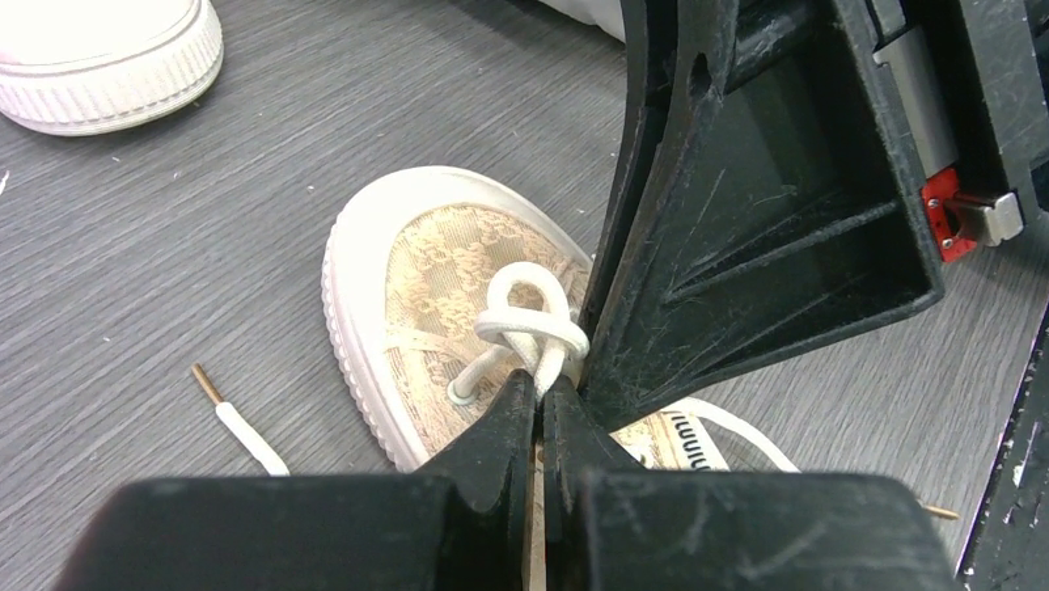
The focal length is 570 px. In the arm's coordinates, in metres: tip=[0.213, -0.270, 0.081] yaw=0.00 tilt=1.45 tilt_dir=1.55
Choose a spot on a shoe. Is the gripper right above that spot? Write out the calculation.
Shoe: at (101, 62)
Spot straight below the gripper: (538, 385)
Gap right in the image ≈ -0.162 m
Gap up in the image ≈ 0.126 m
Image right, in the arm's axes = (cos(yaw), sin(yaw)) = (cos(0.00), sin(0.00)) = (1.000, 0.000)
Image up, in the arm's axes = (-sin(yaw), cos(yaw)) = (0.000, 1.000)
Move = gap right * image right + gap up * image up = -0.162 * (1.000, 0.000) + 0.126 * (0.000, 1.000) = (-0.162, 0.126) m
Goal = tip + move = (0.213, -0.270) + (-0.162, 0.126) = (0.051, -0.144) m
Length of the move = sqrt((-0.162)^2 + 0.126^2) = 0.205 m
Lined up (within 0.02 m)? 0.205 >= 0.02, so no
